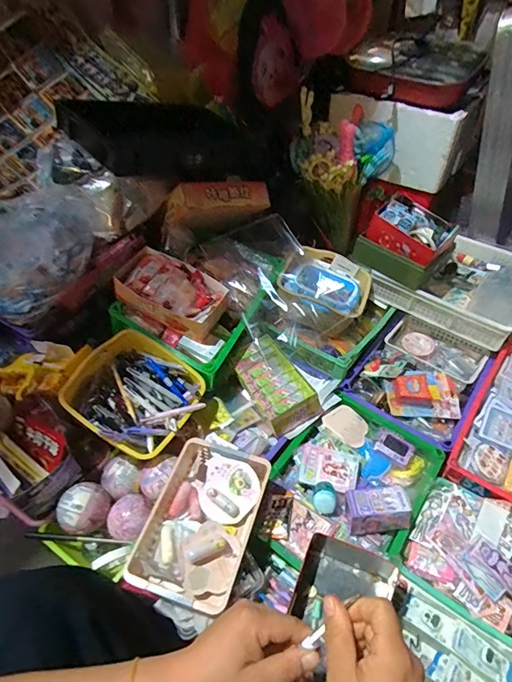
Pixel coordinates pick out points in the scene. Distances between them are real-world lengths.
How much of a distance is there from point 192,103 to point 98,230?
515mm

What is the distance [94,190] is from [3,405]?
49.4 cm

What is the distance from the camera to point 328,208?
4.590 ft

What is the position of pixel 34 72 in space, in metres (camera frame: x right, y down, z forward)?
(-0.566, -0.687, 1.093)

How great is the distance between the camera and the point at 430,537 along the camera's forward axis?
73.9cm

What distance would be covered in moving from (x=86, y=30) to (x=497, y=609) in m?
1.643

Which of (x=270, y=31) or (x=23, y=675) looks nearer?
(x=23, y=675)

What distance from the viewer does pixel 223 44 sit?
1.094 meters

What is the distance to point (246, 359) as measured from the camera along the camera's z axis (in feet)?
3.146

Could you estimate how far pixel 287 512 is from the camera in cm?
76.1

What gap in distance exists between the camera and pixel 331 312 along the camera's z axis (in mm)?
967

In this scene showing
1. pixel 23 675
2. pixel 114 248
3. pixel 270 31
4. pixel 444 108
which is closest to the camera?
pixel 23 675

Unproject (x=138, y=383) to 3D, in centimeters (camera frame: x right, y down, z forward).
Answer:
(-23.7, 8.7, 82.8)

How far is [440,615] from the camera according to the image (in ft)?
2.207

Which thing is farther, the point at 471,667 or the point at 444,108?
the point at 444,108

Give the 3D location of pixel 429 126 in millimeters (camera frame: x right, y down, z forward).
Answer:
(573, -704, 1350)

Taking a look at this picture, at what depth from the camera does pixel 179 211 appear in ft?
3.408

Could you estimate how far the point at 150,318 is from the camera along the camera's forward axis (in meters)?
0.910

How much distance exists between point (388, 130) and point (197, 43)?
2.074 feet

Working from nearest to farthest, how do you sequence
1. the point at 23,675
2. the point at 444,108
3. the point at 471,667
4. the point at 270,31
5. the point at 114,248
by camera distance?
1. the point at 23,675
2. the point at 471,667
3. the point at 114,248
4. the point at 270,31
5. the point at 444,108

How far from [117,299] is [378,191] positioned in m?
1.145

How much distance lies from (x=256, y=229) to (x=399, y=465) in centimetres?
69.2

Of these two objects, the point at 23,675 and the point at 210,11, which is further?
the point at 210,11
